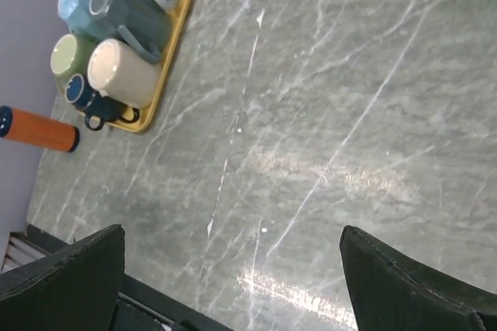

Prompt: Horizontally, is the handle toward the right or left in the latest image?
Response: Left

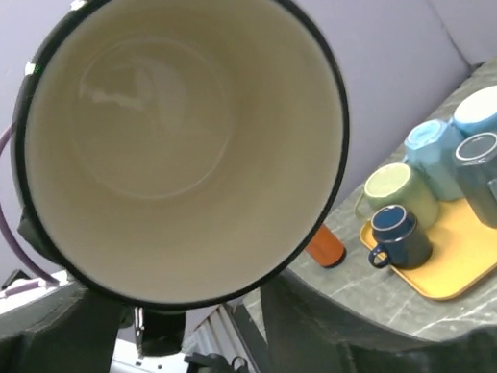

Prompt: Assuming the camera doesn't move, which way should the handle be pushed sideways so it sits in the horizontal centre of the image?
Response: Left

